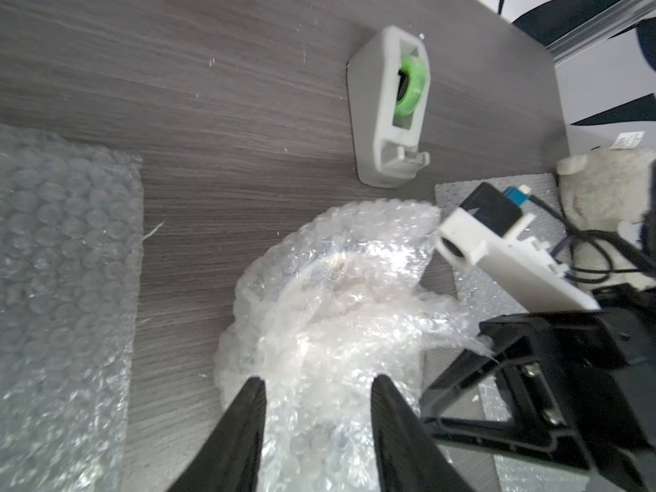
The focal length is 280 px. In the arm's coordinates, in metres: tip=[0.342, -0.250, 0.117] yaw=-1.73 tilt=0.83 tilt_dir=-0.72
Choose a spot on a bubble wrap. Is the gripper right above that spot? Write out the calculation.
Bubble wrap: at (28, 206)
Spot straight below the gripper: (237, 351)
Error right in the image ≈ -0.107 m
Error up in the image ≈ 0.073 m
Image right, in the arm's axes = (cos(yaw), sin(yaw)) = (cos(-1.73), sin(-1.73)) = (-0.159, -0.987)
Image up, in the arm's axes = (-sin(yaw), cos(yaw)) = (0.987, -0.159)
Move = error right × image right + error up × image up = -0.107 × (-0.159, -0.987) + 0.073 × (0.987, -0.159) = (0.089, 0.094) m
Target = tip + move = (0.342, -0.250) + (0.089, 0.094) = (0.431, -0.156) m
Length of the move = √(0.089² + 0.094²) = 0.129 m
Lined up (within 0.02 m)? 0.129 ≥ 0.02, so no
